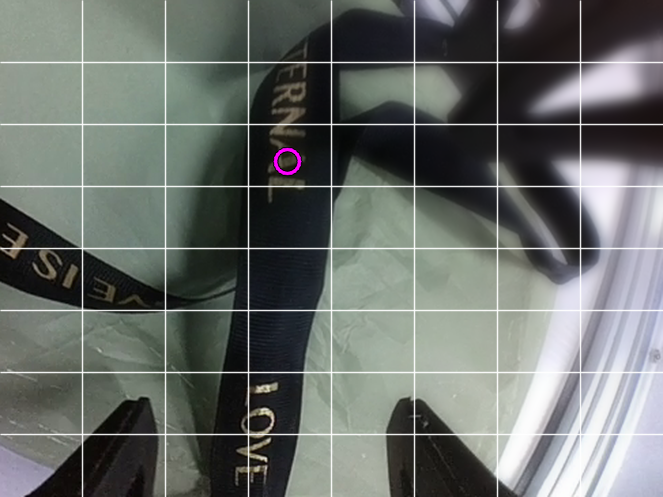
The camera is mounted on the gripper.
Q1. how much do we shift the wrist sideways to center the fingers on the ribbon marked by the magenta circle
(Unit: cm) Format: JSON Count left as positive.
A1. {"left_cm": -0.2}

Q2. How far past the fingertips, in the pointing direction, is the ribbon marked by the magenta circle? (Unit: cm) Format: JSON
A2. {"value_cm": 4.7}

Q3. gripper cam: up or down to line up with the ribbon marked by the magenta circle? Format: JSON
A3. {"value": "up"}

